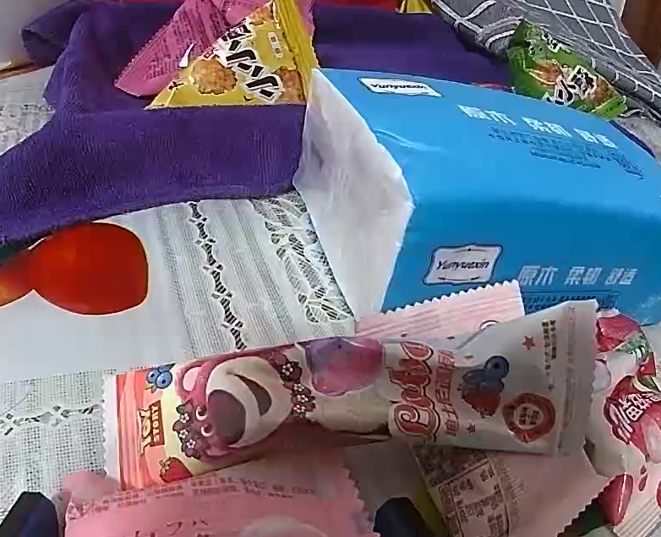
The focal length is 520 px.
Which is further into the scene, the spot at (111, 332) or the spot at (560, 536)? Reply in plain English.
The spot at (111, 332) lies farther out.

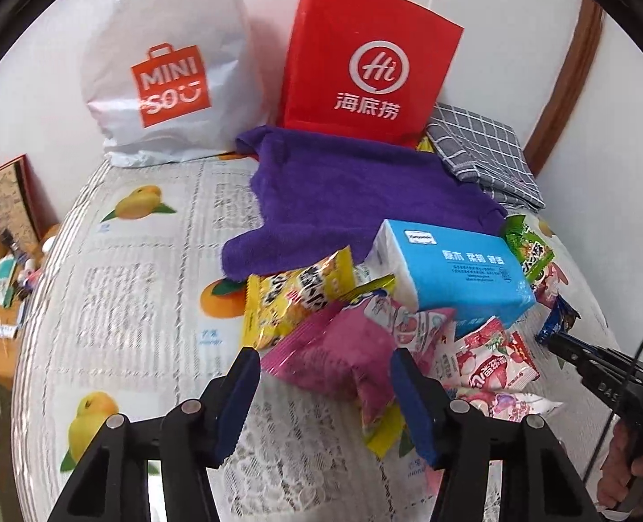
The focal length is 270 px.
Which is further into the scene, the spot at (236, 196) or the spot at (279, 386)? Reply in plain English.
The spot at (236, 196) lies farther out.

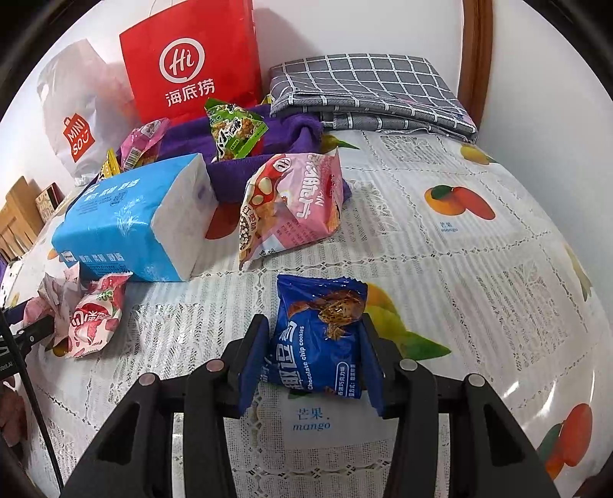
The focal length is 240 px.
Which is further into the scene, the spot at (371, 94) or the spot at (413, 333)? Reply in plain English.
The spot at (371, 94) lies farther out.

